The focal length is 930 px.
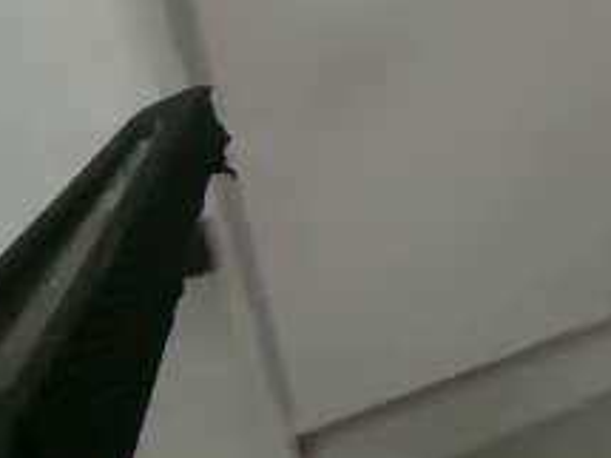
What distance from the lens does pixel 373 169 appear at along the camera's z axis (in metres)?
0.377

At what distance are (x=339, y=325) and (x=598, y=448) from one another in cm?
36.1

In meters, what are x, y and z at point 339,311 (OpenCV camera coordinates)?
(0.016, 0.037, 0.429)

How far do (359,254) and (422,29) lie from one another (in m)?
0.112

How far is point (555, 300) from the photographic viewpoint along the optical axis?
1.623ft

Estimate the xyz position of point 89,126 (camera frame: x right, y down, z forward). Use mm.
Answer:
(-131, -65, 606)

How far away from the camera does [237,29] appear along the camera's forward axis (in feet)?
1.017

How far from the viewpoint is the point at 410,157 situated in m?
0.380

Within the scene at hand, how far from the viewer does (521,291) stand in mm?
478

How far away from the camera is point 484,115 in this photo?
1.247ft

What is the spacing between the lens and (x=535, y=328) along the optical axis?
19.95 inches

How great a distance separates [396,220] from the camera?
403 mm

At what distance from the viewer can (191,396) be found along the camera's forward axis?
0.762 m

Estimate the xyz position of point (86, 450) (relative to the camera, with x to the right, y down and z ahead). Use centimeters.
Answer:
(-2.0, 2.1, 9.5)

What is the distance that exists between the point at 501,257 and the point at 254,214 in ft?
0.469

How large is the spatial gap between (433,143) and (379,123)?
0.031 metres

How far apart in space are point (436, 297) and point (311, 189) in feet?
0.374

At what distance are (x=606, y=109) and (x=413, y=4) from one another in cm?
12.7
